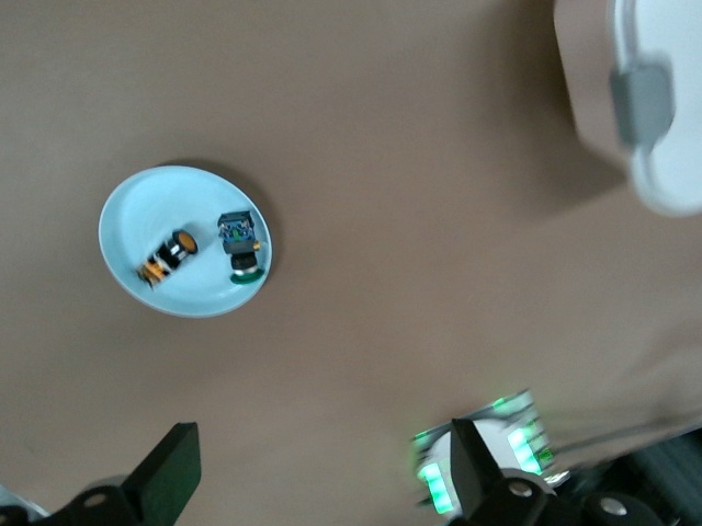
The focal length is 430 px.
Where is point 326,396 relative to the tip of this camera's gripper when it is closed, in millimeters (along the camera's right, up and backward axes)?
(-31, -127, -460)

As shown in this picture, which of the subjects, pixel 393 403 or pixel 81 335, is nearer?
pixel 81 335

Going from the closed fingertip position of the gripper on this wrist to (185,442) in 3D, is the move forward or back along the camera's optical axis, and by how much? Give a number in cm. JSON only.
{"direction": "back", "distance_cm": 2.7}

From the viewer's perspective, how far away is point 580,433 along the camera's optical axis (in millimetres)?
727

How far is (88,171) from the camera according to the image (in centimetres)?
44.4

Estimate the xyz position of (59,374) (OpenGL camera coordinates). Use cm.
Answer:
(-39.3, -14.2, -56.1)

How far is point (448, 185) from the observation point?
49.0cm

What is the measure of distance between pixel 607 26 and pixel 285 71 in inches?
10.84

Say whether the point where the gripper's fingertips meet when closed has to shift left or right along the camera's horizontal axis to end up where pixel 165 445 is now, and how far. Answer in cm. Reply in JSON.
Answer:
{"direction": "left", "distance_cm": 4.8}

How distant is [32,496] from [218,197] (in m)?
0.597

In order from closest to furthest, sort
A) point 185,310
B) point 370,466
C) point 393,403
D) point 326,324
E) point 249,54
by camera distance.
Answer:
1. point 249,54
2. point 185,310
3. point 326,324
4. point 393,403
5. point 370,466

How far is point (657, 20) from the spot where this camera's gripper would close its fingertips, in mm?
345

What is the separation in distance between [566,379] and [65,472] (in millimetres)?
788

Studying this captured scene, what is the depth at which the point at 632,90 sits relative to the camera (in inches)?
12.26

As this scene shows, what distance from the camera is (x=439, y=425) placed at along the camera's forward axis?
26.77 inches

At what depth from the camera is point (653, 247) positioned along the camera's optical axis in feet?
1.830

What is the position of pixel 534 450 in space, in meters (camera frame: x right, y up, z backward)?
(0.312, -0.318, -0.731)

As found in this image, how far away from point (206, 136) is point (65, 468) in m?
0.567

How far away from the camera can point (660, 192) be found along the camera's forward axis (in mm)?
354

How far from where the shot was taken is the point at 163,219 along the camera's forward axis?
0.475m

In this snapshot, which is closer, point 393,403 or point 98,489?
point 98,489

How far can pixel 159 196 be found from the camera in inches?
18.13

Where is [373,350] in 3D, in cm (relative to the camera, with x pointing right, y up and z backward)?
(2.6, -11.5, -59.3)

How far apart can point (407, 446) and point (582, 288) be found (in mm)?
367

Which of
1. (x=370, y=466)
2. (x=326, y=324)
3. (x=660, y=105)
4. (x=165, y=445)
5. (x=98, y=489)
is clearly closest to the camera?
(x=98, y=489)

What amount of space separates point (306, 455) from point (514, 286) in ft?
1.372

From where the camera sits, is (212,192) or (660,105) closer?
(660,105)
